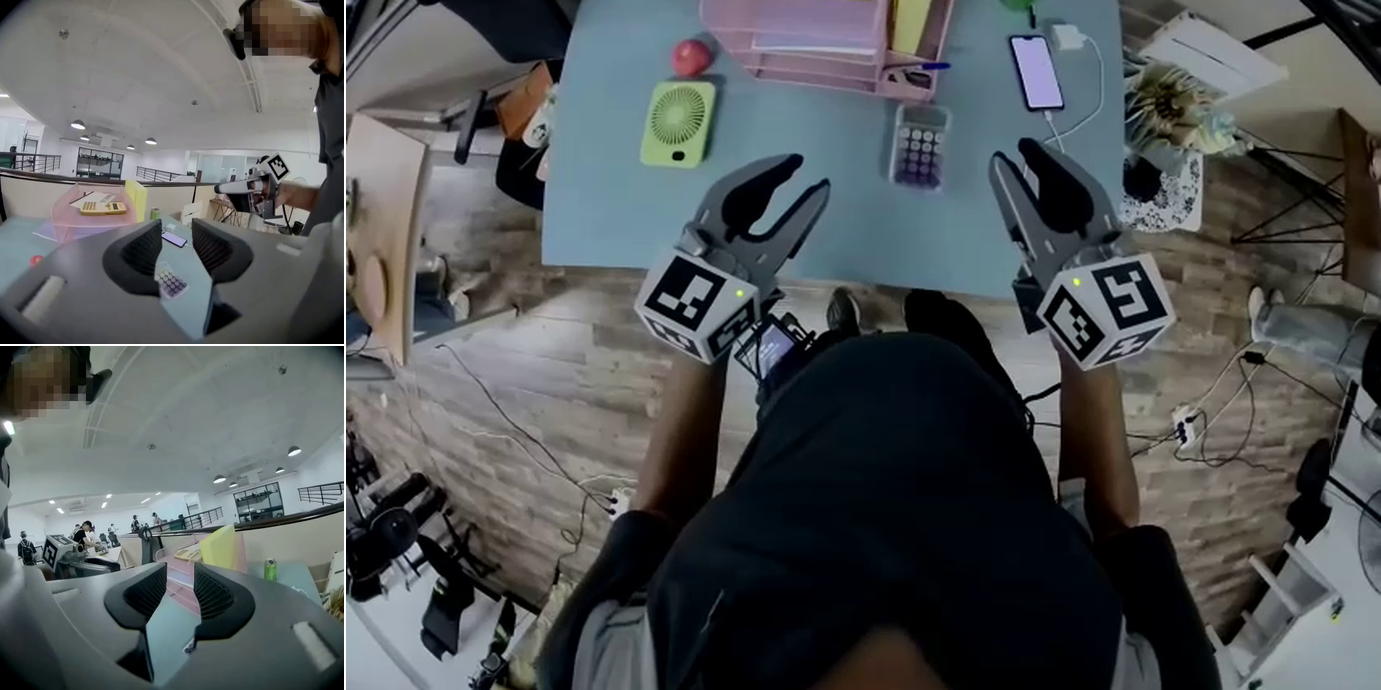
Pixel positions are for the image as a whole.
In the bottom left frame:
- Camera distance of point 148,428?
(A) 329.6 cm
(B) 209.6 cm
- (B) 209.6 cm
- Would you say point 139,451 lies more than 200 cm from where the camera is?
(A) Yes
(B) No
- (A) Yes
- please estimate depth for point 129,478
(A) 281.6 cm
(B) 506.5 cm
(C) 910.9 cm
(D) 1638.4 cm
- (A) 281.6 cm
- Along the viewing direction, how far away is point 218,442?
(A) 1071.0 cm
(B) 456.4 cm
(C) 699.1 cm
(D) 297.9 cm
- (D) 297.9 cm
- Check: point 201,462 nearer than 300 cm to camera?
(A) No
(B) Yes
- (A) No
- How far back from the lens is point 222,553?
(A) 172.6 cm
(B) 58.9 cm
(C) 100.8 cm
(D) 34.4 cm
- (D) 34.4 cm
